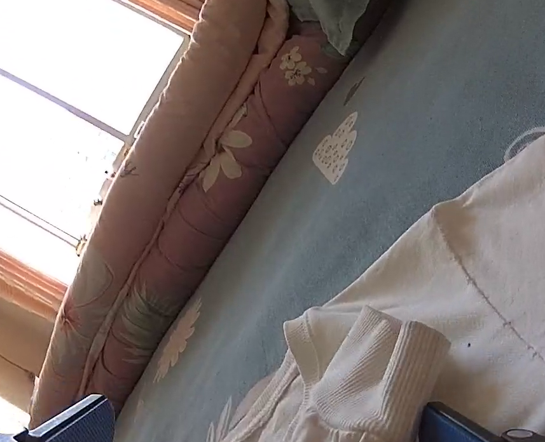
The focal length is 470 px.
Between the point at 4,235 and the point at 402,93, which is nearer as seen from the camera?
the point at 402,93

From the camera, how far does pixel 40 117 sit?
7.884 feet

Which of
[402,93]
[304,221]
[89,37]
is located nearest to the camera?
[402,93]

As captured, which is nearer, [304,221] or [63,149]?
[304,221]

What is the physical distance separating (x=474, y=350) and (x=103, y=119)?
2557mm

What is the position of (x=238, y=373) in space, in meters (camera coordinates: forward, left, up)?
(0.364, 0.028, -0.121)

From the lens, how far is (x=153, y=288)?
2.685 feet

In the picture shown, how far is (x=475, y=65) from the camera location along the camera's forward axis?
0.914 ft

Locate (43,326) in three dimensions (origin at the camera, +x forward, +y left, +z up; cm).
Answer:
(261.8, 140.9, -60.7)

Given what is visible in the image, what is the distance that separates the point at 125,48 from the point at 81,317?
73.38 inches

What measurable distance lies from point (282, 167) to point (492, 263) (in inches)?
20.40

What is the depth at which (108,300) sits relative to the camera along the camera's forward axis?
0.85 meters

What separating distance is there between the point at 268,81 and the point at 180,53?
1.75 meters

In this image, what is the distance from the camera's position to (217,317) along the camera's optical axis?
0.54 m

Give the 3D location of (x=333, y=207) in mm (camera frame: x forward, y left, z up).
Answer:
(376, -48, 11)

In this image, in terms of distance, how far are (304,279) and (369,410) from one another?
0.716 ft

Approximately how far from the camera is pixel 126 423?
0.74 m

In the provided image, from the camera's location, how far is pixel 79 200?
8.430 ft

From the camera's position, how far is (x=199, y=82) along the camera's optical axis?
0.74 metres

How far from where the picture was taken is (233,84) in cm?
75.0

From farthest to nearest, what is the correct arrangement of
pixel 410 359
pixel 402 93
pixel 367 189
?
pixel 402 93 > pixel 367 189 > pixel 410 359

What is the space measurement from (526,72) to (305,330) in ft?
0.62

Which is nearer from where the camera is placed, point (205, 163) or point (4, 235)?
point (205, 163)
